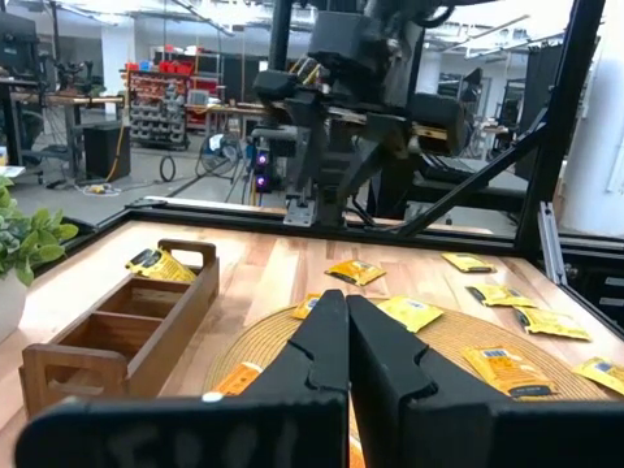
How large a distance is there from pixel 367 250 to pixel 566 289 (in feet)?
1.061

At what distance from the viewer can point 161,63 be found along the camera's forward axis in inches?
167.76

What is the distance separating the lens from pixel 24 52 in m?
3.261

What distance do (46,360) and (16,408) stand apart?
0.088m

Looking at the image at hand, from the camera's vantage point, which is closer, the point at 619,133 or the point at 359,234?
the point at 359,234

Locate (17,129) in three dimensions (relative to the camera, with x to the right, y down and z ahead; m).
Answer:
(-2.376, -0.844, 3.368)

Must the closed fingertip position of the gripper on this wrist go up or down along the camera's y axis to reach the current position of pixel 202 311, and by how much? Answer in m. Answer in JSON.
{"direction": "down", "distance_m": 0.069}

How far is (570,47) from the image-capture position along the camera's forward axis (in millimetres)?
649

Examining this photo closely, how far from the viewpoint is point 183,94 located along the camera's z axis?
4.404m

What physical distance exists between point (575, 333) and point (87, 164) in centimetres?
408.6

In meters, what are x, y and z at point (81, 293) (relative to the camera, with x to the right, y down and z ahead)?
(-0.294, 0.075, 0.533)

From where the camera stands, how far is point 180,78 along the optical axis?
14.188ft

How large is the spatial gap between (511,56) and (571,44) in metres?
3.896

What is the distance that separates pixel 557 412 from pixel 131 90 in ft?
16.125

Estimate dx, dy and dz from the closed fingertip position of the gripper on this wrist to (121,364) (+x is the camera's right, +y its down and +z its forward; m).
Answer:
(-0.147, 0.074, 0.192)

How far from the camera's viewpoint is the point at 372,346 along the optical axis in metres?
0.077

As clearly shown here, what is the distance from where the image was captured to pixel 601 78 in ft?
9.972

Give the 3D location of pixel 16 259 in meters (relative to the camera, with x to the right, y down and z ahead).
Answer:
(-0.287, 0.025, 0.405)

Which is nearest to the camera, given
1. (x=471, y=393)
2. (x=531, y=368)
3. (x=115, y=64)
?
(x=471, y=393)

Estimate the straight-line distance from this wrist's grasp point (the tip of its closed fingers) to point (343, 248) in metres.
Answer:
0.634

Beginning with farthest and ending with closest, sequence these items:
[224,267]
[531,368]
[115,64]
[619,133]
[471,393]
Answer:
[115,64] → [619,133] → [224,267] → [531,368] → [471,393]

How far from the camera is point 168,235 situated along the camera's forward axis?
28.60 inches

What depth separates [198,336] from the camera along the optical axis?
46.6 cm

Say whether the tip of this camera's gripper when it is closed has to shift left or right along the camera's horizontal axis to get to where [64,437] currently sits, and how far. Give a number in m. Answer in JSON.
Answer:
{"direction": "left", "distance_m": 0.032}

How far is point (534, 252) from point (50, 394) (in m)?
0.776

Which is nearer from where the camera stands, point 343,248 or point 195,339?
point 195,339

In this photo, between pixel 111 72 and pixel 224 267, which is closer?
pixel 224 267
